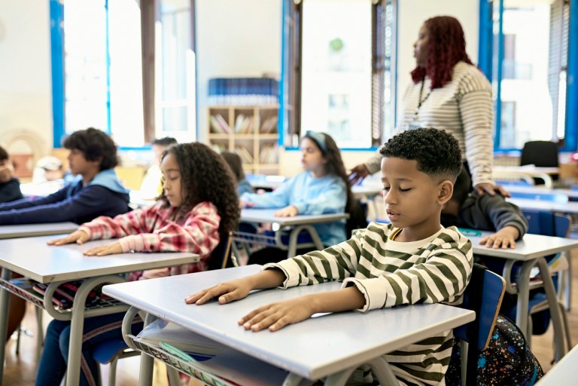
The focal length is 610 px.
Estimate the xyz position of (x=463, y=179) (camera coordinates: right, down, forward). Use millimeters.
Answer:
(666, -50, 2332)

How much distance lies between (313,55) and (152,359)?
22.1ft

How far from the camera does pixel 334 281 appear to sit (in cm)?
146

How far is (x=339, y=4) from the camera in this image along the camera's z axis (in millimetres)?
7695

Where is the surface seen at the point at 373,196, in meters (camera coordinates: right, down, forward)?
(0.72, 0.03, 5.21)

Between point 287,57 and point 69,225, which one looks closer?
point 69,225

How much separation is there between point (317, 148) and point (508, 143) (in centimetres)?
541

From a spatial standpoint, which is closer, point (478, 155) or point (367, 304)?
point (367, 304)

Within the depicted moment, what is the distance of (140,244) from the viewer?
6.34 ft

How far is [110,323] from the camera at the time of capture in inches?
72.2

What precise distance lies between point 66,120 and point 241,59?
2188 mm

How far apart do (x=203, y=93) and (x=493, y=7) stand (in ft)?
12.4

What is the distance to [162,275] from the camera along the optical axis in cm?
204

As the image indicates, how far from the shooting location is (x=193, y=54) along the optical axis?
7051 millimetres

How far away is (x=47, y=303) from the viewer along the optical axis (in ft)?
5.57

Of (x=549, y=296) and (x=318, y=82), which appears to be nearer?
(x=549, y=296)

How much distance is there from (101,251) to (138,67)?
5.52 metres

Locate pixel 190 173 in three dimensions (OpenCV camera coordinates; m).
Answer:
(-0.35, -0.07, 2.17)

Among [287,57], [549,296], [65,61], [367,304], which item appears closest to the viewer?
[367,304]

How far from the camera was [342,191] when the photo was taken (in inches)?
131

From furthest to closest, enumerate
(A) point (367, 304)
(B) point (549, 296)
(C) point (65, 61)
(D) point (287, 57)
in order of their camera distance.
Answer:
1. (D) point (287, 57)
2. (C) point (65, 61)
3. (B) point (549, 296)
4. (A) point (367, 304)

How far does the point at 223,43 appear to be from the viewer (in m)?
7.35

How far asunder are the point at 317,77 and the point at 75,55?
2.94 meters
